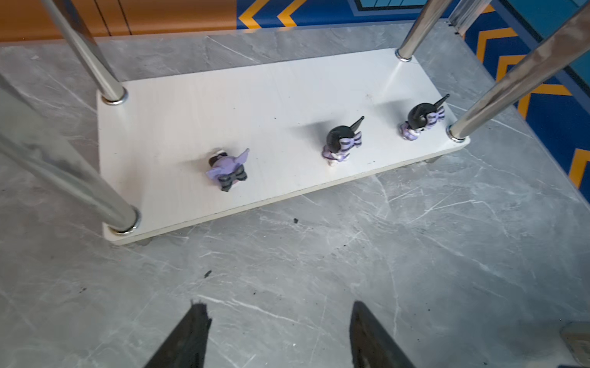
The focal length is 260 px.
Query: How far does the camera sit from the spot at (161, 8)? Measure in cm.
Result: approximately 44.2 cm
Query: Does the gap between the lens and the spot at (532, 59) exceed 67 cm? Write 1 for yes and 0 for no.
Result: 0
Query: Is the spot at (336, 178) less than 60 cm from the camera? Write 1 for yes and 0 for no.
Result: 1
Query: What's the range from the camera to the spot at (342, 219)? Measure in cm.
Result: approximately 38.7 cm
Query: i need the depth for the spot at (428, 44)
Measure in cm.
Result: approximately 60.1 cm
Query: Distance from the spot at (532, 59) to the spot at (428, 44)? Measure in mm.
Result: approximately 356 mm
